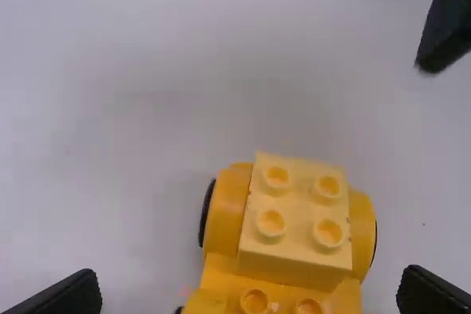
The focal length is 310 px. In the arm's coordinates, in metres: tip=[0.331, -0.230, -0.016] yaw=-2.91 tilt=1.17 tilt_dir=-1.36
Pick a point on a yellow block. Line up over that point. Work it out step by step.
Yellow block: pixel (295, 244)
Where the gripper would land: (250, 284)
Offset right in the image ≈ 0.012 m
Offset up in the image ≈ 0.005 m
Image right, in the arm's axes = (cos(yaw), sin(yaw)) = (cos(-2.91), sin(-2.91)) = (-0.973, -0.230)
Image up, in the arm's axes = (-sin(yaw), cos(yaw)) = (0.230, -0.973)
Move = offset right × image right + offset up × image up = 0.012 × (-0.973, -0.230) + 0.005 × (0.230, -0.973) = (-0.011, -0.008) m
Target = tip + move = (0.331, -0.230) + (-0.011, -0.008) = (0.320, -0.238) m
Length of the move = √((-0.011)² + (-0.008)²) = 0.014 m
Lined up already (within 0.02 m)? 0.014 < 0.02, so yes
